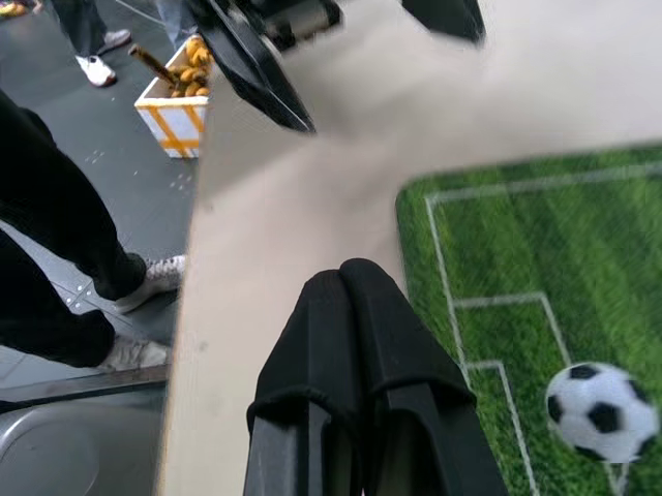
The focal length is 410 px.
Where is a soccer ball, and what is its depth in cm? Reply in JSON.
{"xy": [603, 415], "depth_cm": 10.0}
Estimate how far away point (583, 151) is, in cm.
16.5
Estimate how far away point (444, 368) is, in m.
0.063
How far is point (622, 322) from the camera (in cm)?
11.8
